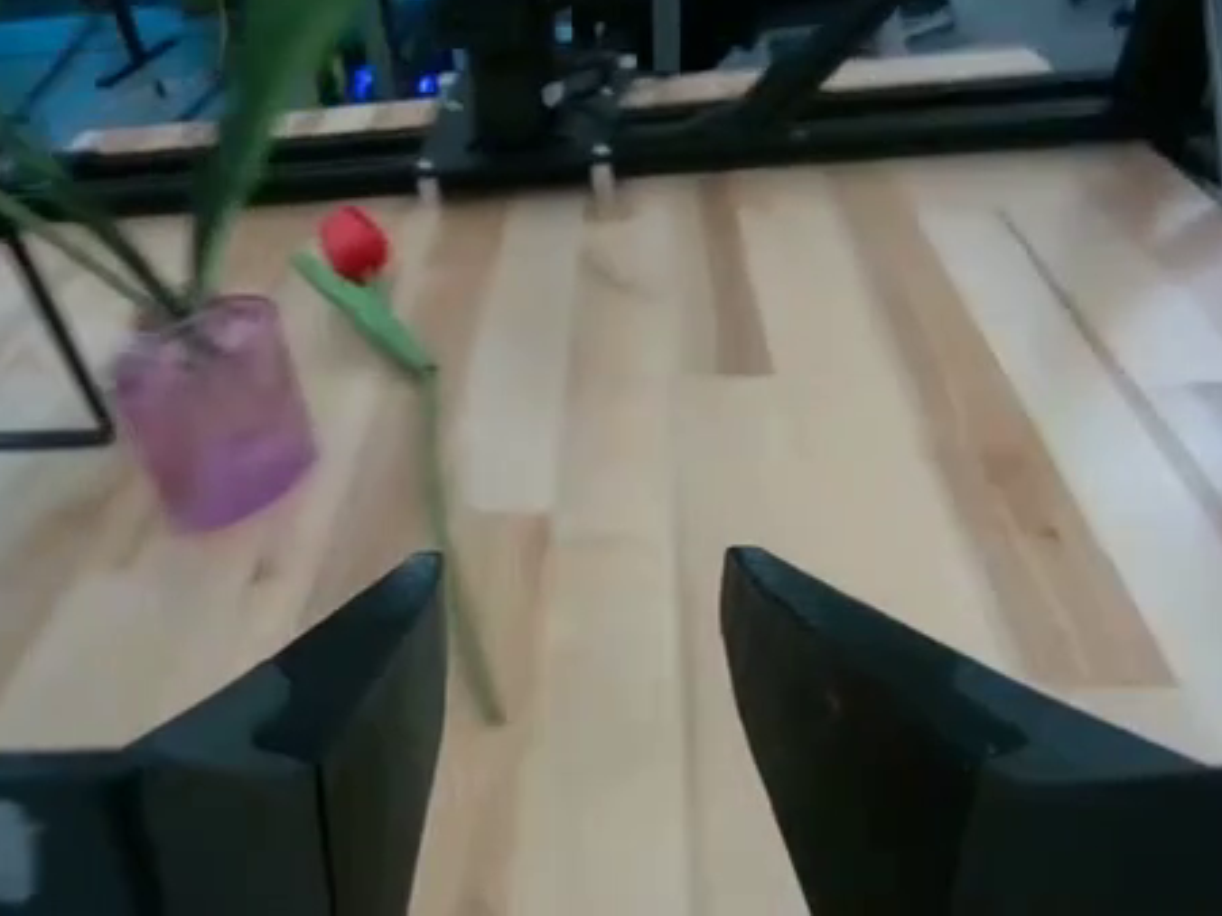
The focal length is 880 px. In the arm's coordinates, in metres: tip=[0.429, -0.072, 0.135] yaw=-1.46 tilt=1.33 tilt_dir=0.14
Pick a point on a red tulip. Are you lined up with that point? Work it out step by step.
Red tulip: at (350, 239)
Spot straight below the gripper: below the picture
Gap right in the picture ≈ -0.104 m
Gap up in the picture ≈ 0.355 m
Picture right, in the arm's axes = (cos(yaw), sin(yaw)) = (cos(-1.46), sin(-1.46)) = (0.111, -0.994)
Picture up, in the arm's axes = (-sin(yaw), cos(yaw)) = (0.994, 0.111)
Move = gap right · picture right + gap up · picture up = -0.104 · (0.111, -0.994) + 0.355 · (0.994, 0.111) = (0.341, 0.143) m
New position = tip + move = (0.429, -0.072) + (0.341, 0.143) = (0.770, 0.071) m
Length of the move = √(0.341² + 0.143²) = 0.370 m
Lined up (within 0.02 m)? 0.370 ≥ 0.02, so no
